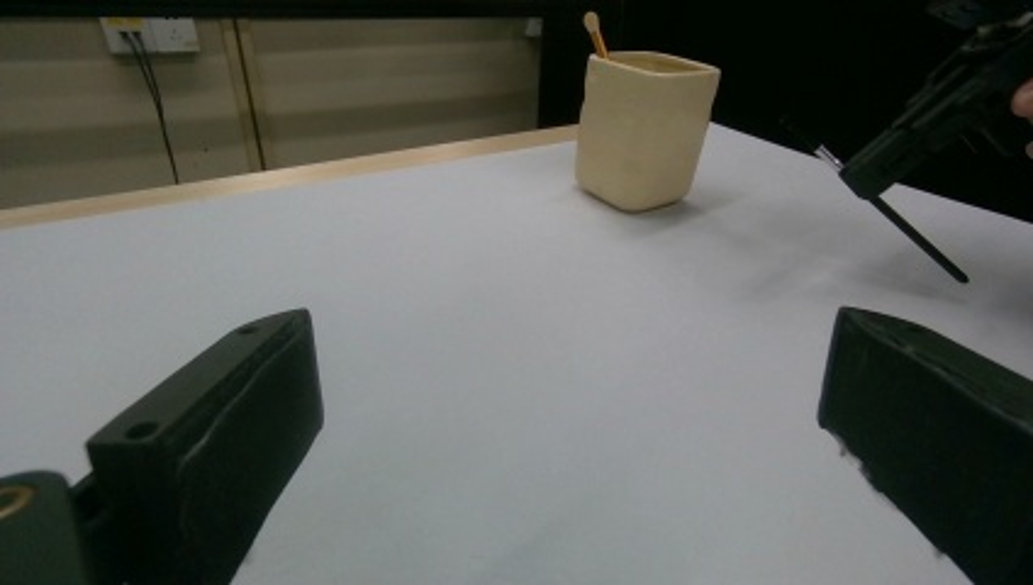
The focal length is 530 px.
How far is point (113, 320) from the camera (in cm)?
27.5
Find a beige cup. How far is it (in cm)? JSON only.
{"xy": [651, 91], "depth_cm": 37.6}
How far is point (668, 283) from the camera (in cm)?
34.7
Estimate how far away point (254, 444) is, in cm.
6.8
